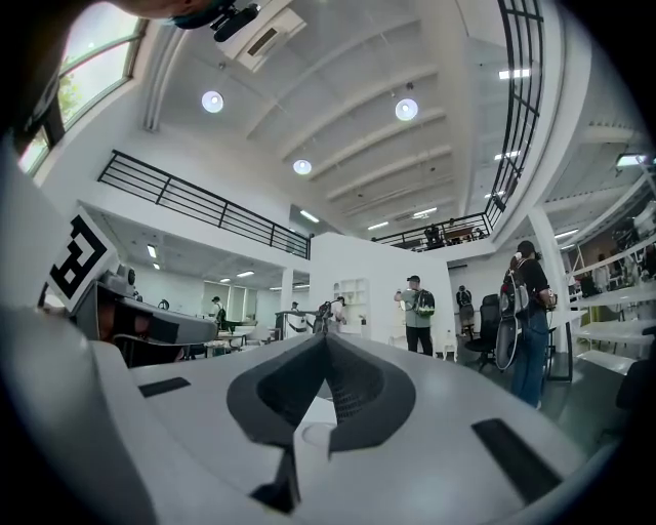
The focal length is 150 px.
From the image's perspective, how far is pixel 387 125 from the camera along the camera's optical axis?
367.0cm

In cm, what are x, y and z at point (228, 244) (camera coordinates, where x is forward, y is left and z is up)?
(310.2, 224.7, 34.4)

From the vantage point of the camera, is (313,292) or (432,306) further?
(313,292)

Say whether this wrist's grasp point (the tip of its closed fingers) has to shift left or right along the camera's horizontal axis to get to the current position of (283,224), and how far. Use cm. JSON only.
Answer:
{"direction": "left", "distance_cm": 145.2}

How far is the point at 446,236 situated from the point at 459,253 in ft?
2.523

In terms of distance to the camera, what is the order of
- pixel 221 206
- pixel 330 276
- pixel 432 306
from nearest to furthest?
pixel 432 306 → pixel 221 206 → pixel 330 276

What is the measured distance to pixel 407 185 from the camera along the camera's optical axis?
5746 millimetres

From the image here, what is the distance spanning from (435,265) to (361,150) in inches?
172.02

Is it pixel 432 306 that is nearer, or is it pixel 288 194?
pixel 432 306

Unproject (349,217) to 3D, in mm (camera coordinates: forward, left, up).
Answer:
(8109, -1107, 2262)

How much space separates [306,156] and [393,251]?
14.386ft

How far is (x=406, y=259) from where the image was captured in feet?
10.927

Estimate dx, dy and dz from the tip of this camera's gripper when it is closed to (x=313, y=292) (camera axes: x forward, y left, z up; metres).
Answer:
(4.499, 0.457, -0.944)

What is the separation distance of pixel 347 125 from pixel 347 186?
99.50 inches

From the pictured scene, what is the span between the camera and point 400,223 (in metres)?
7.927

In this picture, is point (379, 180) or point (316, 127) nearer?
point (316, 127)

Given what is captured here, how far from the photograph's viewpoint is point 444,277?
9.127ft

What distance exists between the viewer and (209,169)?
3.012 meters

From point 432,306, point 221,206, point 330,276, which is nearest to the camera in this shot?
point 432,306

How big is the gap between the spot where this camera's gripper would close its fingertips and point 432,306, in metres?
2.892

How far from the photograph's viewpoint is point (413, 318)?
7.840 ft

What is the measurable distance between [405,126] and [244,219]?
5442mm

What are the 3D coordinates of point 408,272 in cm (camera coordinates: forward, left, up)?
(323.2, -179.3, -27.7)

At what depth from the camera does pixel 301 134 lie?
393.4cm

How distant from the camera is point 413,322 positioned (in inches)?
93.56

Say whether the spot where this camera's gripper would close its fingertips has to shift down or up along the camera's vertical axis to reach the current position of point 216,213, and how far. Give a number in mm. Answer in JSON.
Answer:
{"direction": "up", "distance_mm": 1148}

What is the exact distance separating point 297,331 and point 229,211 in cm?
333.8
